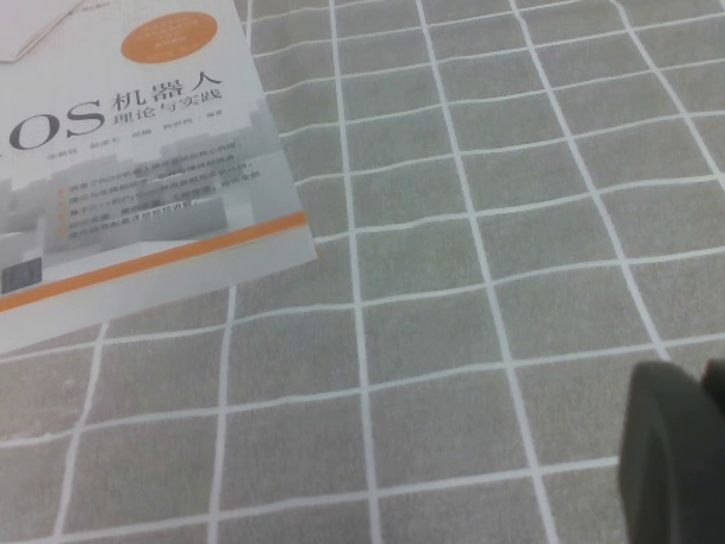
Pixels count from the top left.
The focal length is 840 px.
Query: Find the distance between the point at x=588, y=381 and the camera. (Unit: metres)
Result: 0.257 metres.
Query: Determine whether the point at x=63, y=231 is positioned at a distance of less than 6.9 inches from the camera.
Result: No.
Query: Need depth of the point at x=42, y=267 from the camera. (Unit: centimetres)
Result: 32.0 centimetres from the camera.
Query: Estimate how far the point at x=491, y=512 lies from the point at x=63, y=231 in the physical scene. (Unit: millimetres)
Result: Roughly 200 millimetres.
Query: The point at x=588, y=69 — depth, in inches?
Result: It's about 14.7 inches away.
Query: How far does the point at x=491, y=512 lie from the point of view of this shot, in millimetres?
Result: The camera is 232 millimetres from the point at x=491, y=512.
